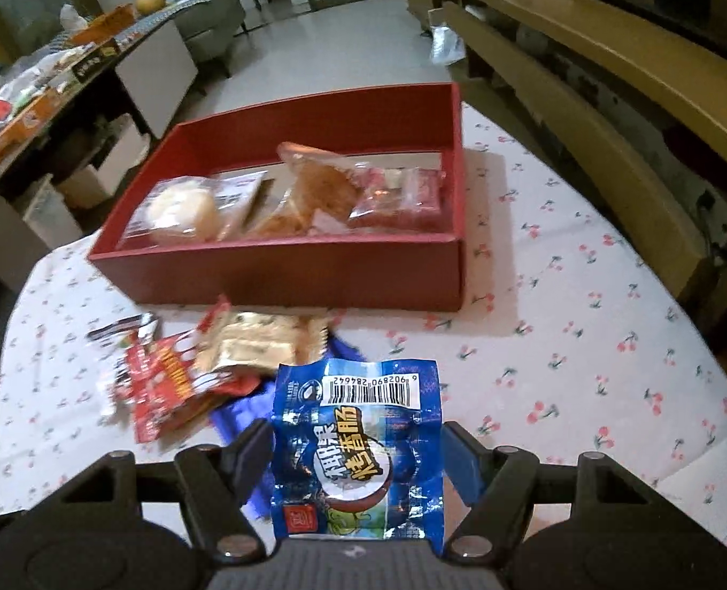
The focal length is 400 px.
[INFO] camera distance difference the point at (489, 43) vs the point at (560, 92) (cm): 15.1
[INFO] range to the point at (646, 298) (cm): 23.1
[INFO] the point at (613, 75) camera range (cm): 30.4
